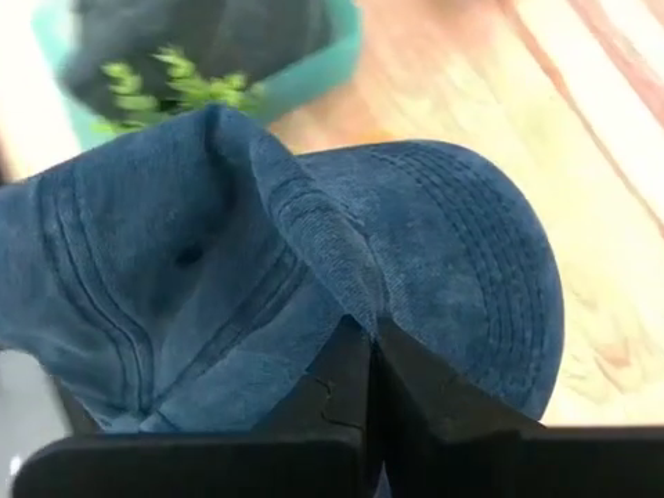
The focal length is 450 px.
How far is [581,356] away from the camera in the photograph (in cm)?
34.6

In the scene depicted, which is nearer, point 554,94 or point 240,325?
point 240,325

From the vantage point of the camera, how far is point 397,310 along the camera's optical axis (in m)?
0.121

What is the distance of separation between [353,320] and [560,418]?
31.4 centimetres

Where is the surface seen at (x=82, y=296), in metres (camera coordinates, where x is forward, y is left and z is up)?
(0.137, 0.078, -0.015)

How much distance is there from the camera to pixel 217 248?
14.0 centimetres

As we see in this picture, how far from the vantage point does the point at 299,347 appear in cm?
11.7

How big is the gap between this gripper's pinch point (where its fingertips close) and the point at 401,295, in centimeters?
2.1

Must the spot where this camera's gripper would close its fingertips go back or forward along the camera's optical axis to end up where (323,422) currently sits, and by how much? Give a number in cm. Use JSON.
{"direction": "back", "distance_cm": 5.0}

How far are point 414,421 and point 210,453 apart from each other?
0.040m

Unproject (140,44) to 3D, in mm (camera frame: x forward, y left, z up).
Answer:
(281, 122, 130)

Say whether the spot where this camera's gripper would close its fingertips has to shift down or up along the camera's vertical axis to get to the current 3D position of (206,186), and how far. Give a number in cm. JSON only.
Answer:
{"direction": "up", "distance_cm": 4.0}

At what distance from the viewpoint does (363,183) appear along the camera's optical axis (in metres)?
0.141

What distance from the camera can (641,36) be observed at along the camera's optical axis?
37.4 centimetres

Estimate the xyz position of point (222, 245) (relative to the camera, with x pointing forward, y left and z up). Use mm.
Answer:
(140, 35, 1)

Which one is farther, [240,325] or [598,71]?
[598,71]

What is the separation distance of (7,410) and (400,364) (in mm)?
1678

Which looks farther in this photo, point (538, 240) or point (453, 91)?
point (453, 91)

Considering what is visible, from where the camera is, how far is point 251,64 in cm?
34.2

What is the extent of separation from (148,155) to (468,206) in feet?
0.329

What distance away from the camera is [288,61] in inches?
14.21

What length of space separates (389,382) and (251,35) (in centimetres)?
32.6

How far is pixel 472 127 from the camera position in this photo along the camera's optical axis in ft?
1.262

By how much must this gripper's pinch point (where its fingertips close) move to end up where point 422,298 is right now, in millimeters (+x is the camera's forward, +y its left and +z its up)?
(18, -19, 6)

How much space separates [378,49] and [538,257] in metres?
0.322
